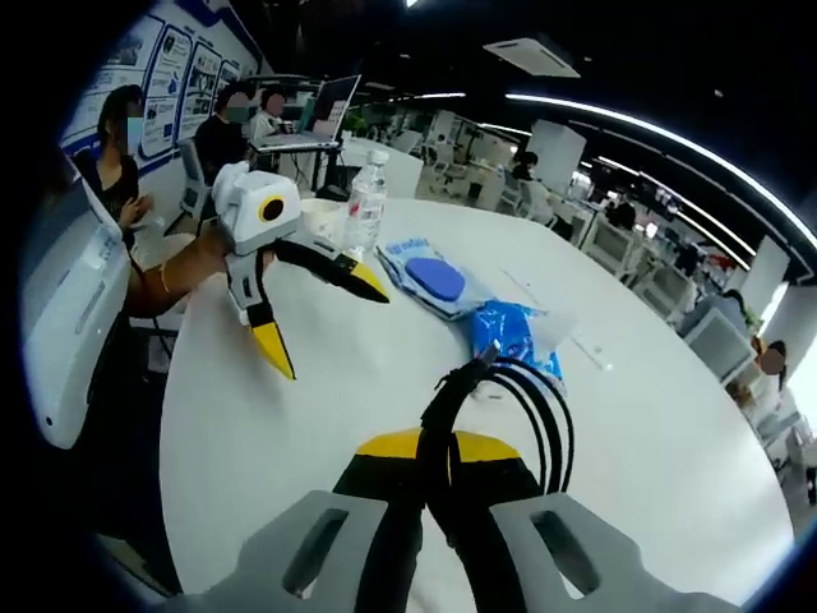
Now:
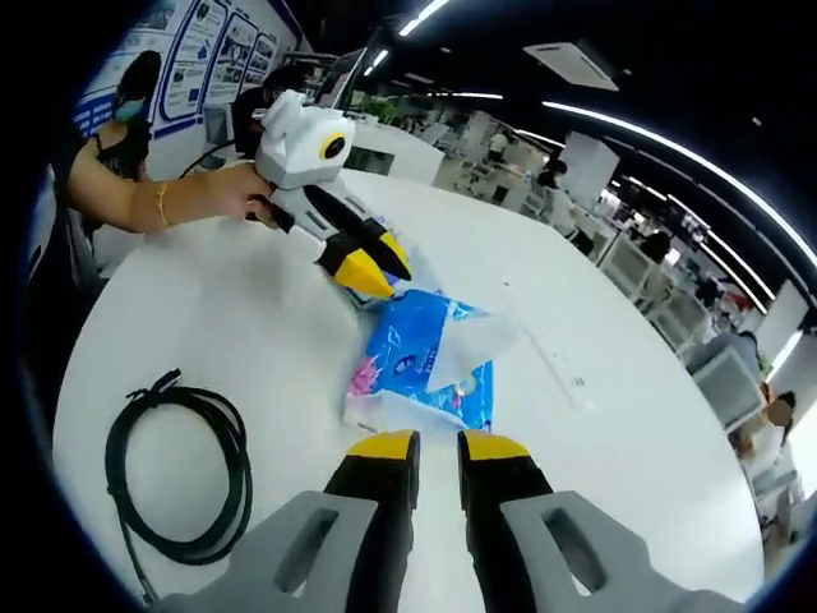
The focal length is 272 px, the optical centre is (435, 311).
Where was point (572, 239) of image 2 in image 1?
[553, 227]
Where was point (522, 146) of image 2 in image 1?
[488, 138]
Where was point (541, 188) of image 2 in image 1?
[516, 181]
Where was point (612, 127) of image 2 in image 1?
[576, 111]
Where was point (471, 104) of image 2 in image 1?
[434, 104]
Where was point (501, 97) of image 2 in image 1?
[463, 95]
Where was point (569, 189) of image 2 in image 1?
[542, 177]
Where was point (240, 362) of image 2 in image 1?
[381, 377]
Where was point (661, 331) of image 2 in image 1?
[651, 305]
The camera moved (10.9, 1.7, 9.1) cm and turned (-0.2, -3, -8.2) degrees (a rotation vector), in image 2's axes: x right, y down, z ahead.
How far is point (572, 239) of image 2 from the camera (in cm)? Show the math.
Match in image 1: (553, 227)
Lens distortion: too large to triangulate
Estimated depth ≈ 289.2 cm
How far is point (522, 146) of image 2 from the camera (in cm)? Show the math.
Match in image 1: (488, 138)
Lens distortion: too large to triangulate
Estimated depth ≈ 443.0 cm
